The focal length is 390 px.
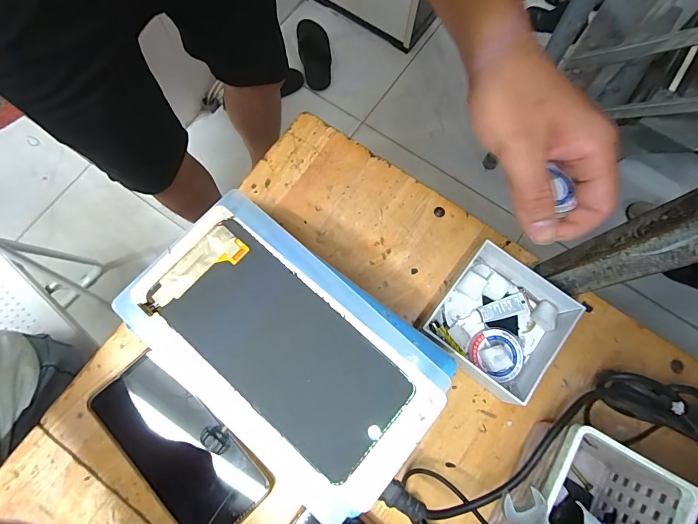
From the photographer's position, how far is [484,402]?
0.351 m

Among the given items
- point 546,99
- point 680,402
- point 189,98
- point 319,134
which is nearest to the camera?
point 546,99

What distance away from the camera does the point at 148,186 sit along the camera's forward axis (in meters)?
0.699

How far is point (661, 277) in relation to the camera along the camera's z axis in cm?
107.5

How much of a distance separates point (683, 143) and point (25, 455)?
1.124 metres

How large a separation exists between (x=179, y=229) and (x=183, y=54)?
18.16 inches

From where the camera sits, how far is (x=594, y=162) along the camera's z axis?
223mm

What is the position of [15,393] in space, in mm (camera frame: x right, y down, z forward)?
(-409, 161, 475)

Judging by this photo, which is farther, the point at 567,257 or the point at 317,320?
the point at 567,257

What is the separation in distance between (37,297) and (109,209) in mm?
563

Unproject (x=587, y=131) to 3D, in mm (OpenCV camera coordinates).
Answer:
(134, -73, 217)

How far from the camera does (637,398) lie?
31.9 cm

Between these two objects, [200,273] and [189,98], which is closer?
[200,273]

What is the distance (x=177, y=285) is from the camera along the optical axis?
0.239 meters

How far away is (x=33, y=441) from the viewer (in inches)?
13.33

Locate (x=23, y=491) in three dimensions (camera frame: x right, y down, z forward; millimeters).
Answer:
(-276, 194, 328)

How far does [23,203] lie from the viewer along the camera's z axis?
1121mm

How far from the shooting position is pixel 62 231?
3.636 ft

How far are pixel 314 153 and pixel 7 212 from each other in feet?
3.810

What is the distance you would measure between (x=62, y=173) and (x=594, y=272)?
138.6 centimetres

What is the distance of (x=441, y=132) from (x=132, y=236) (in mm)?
1005

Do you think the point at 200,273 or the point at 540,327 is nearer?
the point at 200,273

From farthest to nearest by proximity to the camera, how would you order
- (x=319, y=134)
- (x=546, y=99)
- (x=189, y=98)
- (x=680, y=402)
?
1. (x=189, y=98)
2. (x=319, y=134)
3. (x=680, y=402)
4. (x=546, y=99)
